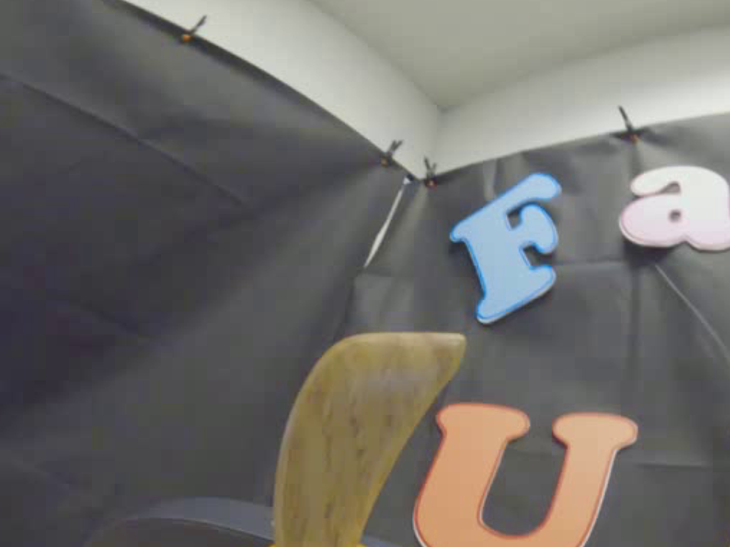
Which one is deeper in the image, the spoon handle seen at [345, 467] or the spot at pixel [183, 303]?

the spot at pixel [183, 303]

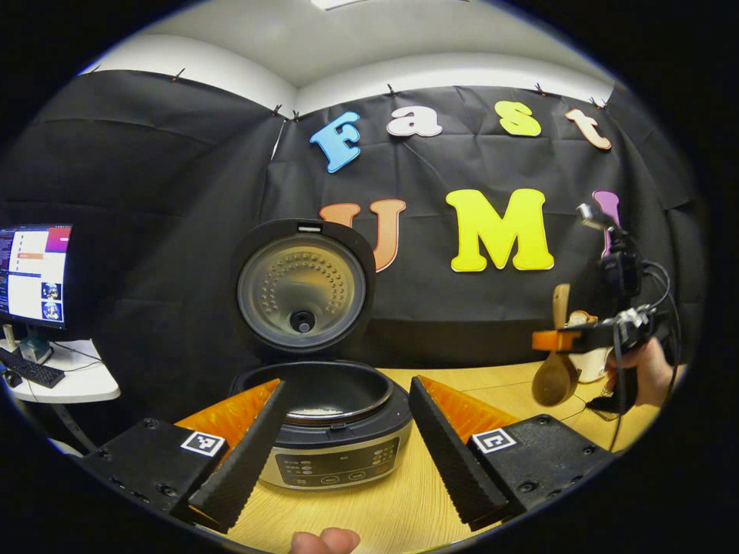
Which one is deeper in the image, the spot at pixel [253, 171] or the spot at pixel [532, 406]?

the spot at pixel [253, 171]

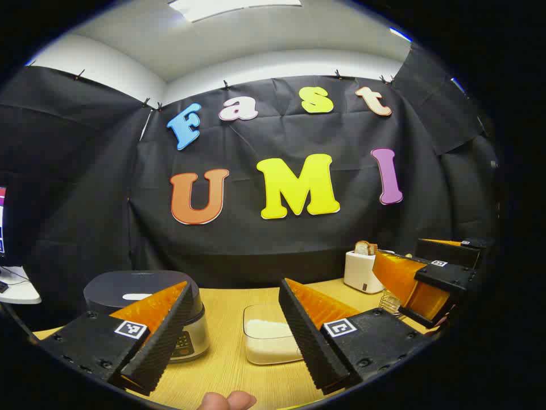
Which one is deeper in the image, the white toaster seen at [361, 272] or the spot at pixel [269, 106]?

the spot at pixel [269, 106]

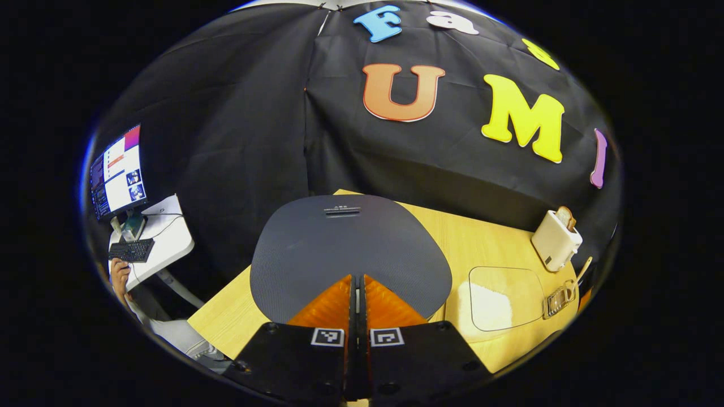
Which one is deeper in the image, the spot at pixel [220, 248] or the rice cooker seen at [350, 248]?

the spot at pixel [220, 248]

